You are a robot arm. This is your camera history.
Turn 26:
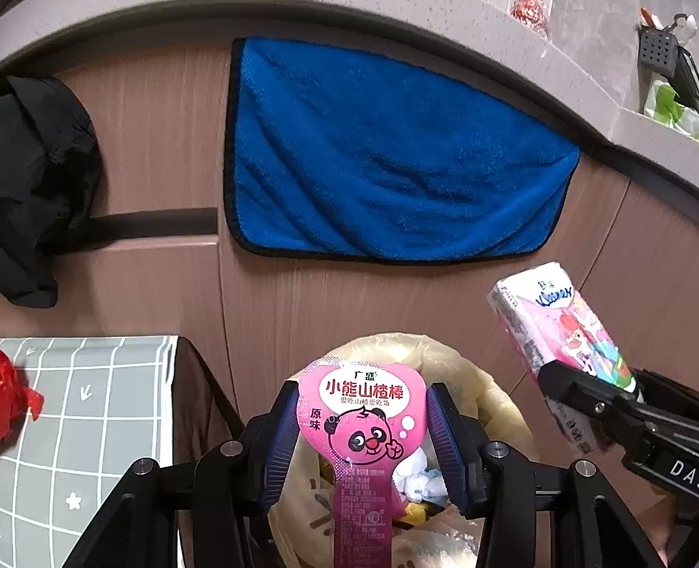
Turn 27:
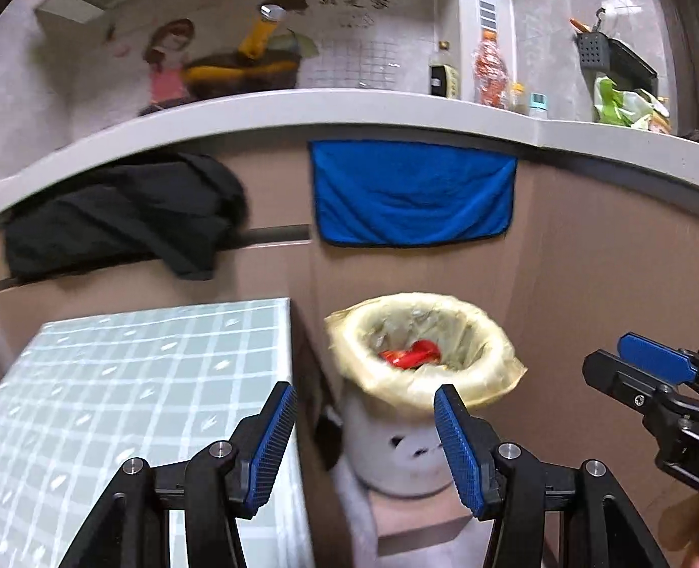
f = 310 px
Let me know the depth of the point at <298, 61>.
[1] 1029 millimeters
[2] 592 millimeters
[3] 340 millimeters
2

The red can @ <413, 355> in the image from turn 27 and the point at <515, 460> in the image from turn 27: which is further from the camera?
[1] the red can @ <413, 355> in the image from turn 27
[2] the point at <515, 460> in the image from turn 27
1

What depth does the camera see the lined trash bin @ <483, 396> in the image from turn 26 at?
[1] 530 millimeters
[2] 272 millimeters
2

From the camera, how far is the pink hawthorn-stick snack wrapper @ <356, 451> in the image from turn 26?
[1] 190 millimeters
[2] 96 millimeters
2

